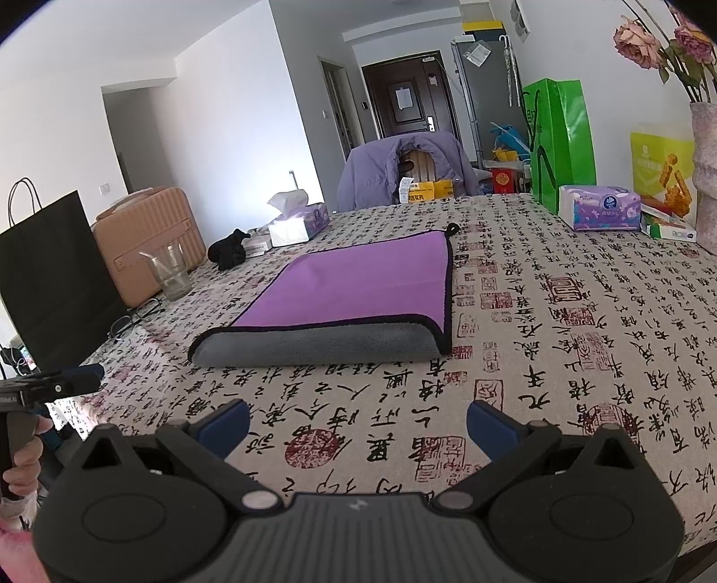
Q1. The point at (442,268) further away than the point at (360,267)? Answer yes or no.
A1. no

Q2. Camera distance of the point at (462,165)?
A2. 43in

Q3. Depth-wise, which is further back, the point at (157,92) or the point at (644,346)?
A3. the point at (157,92)

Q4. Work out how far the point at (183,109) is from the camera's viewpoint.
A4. 111in

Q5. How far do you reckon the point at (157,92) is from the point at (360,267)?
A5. 168in

